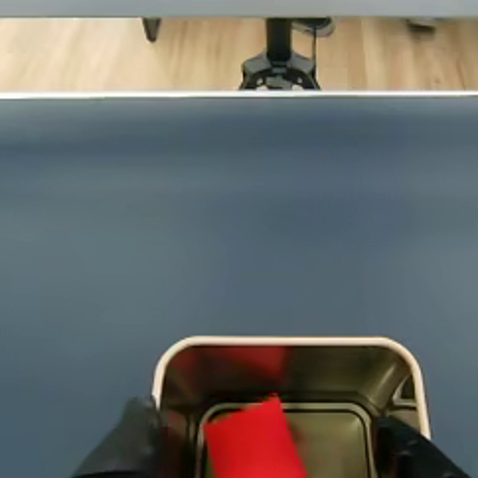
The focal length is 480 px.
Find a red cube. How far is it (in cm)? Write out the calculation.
Location: (255, 457)
Edge pixels: (212, 471), (295, 441)
Apparent size = sqrt((295 - 212)**2 + (471 - 441)**2) = 88 px
True size ~ 3.4 cm
Distance = focal length * true size / apparent size = 480 * 3.4 / 88 = 18.5 cm
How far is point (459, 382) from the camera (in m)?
0.23
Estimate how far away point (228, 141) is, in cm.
30.1
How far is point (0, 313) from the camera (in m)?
0.25
